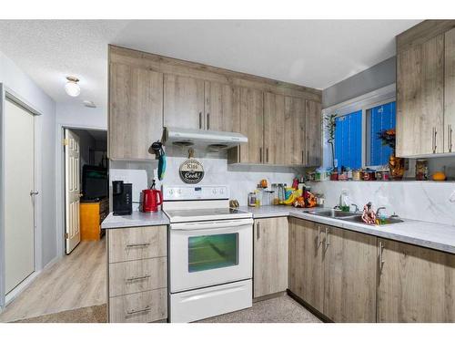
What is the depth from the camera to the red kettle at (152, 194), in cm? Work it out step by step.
Opposite edges: (153, 179), (153, 212)
Actual span parallel to the image plane ≈ 30.4 cm
Span in the image = 212 − 179 = 33 px
Focal length ≈ 240 px
Distance = focal length × actual span / span in the image = 240 × 30.4 / 33 = 221.1 cm
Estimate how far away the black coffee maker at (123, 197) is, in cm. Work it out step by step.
Opposite edges: (121, 180), (122, 215)
Actual span parallel to the image plane ≈ 29.8 cm
Span in the image = √((122 − 121)² + (215 − 180)²) = 35 px
Distance = focal length × actual span / span in the image = 240 × 29.8 / 35 = 204.3 cm
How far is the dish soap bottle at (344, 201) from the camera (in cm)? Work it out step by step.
Opposite edges: (344, 189), (344, 211)
Actual span parallel to the image plane ≈ 22.6 cm
Span in the image = 211 − 189 = 22 px
Distance = focal length × actual span / span in the image = 240 × 22.6 / 22 = 246.5 cm
